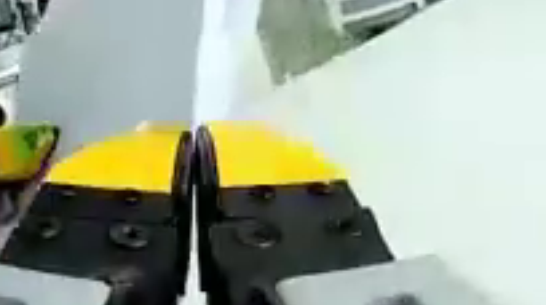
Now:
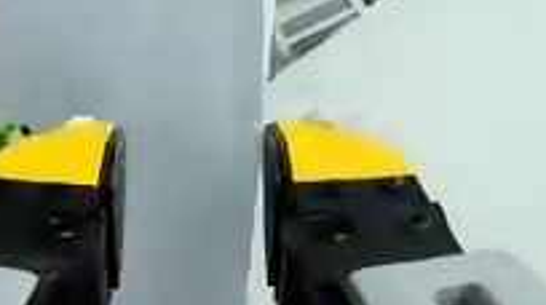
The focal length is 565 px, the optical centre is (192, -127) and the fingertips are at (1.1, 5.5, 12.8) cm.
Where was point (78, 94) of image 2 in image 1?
[112, 91]
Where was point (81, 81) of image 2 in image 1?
[114, 78]
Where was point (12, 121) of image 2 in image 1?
[44, 124]
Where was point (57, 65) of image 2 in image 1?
[101, 62]
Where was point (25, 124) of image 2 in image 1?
[56, 125]
